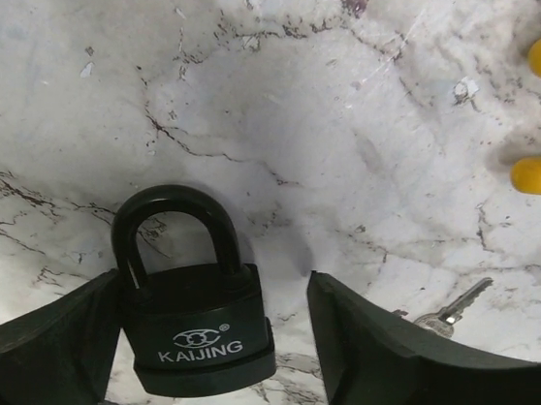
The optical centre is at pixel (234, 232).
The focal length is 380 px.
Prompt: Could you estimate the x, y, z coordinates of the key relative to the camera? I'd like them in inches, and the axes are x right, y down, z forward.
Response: (3.9, 1.7, 7.1)

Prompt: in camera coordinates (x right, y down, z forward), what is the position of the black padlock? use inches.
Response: (-0.5, 1.3, 5.2)

